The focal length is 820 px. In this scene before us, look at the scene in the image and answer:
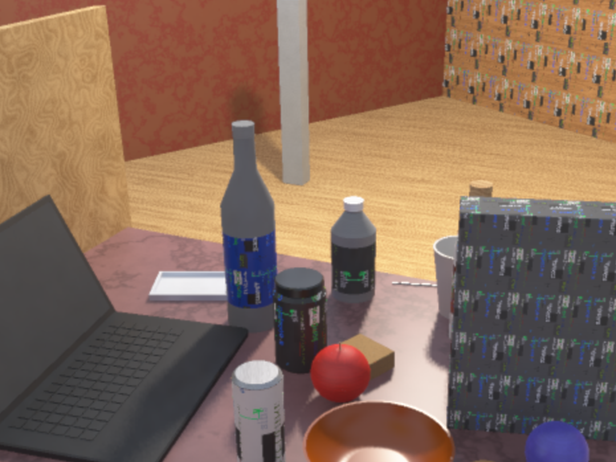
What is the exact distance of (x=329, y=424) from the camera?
3.080 feet

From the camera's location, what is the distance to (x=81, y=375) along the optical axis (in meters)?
1.069

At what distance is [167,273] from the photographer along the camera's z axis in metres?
1.356

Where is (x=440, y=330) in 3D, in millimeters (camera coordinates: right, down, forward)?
(193, 145, 1183)

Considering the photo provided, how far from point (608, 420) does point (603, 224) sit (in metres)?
0.245

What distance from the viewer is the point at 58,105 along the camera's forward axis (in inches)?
53.01

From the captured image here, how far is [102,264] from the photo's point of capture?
141.4 centimetres

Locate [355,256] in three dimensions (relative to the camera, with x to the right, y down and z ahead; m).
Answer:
(0.072, 0.038, 1.234)

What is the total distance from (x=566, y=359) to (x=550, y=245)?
0.465ft

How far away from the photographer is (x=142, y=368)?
108.1 cm

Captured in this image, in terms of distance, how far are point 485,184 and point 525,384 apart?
0.278 m

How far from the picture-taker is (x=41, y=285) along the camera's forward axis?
1111 mm

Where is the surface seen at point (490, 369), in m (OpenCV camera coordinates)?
(0.209, 0.159, 0.927)

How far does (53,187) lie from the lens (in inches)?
53.61

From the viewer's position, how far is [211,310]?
1253 mm
